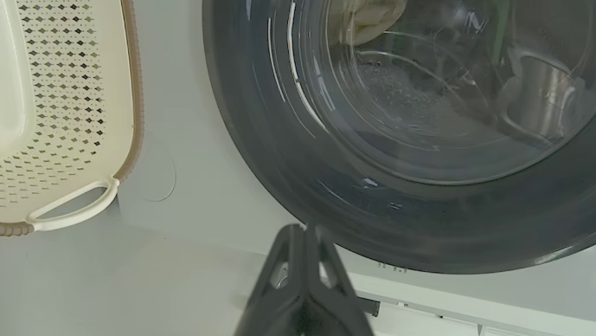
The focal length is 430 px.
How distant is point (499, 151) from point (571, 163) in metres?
0.066

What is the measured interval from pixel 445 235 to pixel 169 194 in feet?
1.129

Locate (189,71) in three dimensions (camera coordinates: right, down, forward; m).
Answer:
(-0.124, -0.109, 0.481)

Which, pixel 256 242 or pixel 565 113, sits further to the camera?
pixel 256 242

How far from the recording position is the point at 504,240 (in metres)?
0.432

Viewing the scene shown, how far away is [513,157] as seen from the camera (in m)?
0.432

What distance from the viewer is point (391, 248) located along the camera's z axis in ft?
1.518

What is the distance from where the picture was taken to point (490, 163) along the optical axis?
0.443m

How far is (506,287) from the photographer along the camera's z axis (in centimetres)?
48.0

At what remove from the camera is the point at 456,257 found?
44.8 centimetres

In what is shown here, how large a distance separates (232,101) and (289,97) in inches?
2.75

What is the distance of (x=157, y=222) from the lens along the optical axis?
0.575 m

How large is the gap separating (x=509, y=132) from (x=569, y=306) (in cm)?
21.9

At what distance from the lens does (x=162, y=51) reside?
0.479 meters

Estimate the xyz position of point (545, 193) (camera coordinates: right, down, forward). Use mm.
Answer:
(247, 26, 414)

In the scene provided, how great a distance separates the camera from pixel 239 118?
454 millimetres

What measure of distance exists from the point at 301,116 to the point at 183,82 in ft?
0.464

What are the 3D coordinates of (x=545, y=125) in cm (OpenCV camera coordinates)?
(24.6, -4.2, 41.3)
